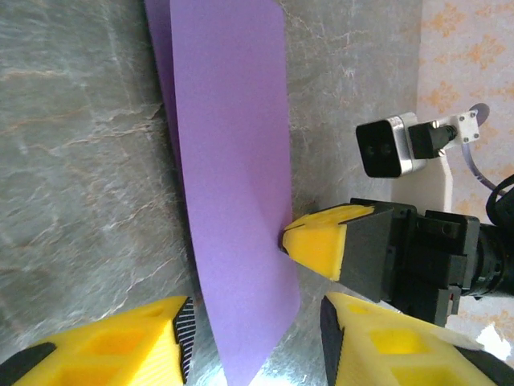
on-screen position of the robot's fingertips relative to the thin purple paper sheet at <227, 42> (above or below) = below
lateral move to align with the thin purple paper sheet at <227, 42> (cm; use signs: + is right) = -1.5
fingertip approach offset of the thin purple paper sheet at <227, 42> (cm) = 9.9
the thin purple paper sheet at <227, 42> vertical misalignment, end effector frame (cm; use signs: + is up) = 7.2
